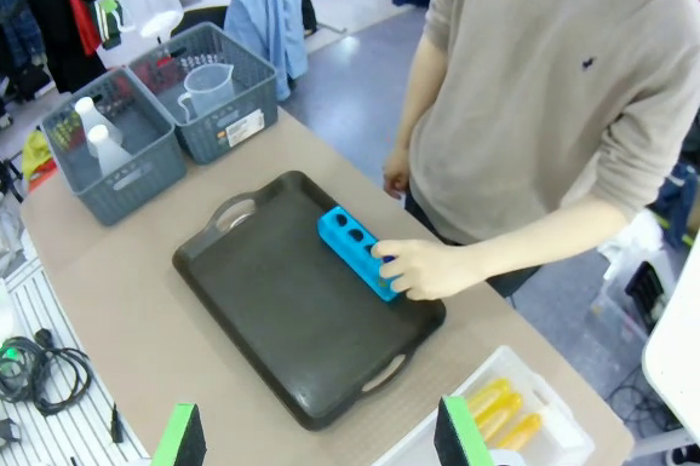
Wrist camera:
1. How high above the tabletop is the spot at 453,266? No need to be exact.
Relative to the tabletop, the height of the spot at 453,266 is 14 cm.
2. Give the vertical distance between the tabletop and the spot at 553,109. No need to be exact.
Relative to the tabletop, the height of the spot at 553,109 is 28 cm.
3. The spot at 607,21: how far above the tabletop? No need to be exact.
Measured up from the tabletop, the spot at 607,21 is at 43 cm.
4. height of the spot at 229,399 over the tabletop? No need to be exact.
Relative to the tabletop, the height of the spot at 229,399 is 0 cm.
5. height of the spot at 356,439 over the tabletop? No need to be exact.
Relative to the tabletop, the height of the spot at 356,439 is 0 cm.
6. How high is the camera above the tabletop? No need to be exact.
The lens's height over the tabletop is 65 cm.
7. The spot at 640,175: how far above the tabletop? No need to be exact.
Relative to the tabletop, the height of the spot at 640,175 is 28 cm.
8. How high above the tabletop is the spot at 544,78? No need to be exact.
Relative to the tabletop, the height of the spot at 544,78 is 31 cm.
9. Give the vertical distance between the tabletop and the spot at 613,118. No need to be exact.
The spot at 613,118 is 32 cm above the tabletop.
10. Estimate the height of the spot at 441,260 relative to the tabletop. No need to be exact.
Relative to the tabletop, the height of the spot at 441,260 is 14 cm.
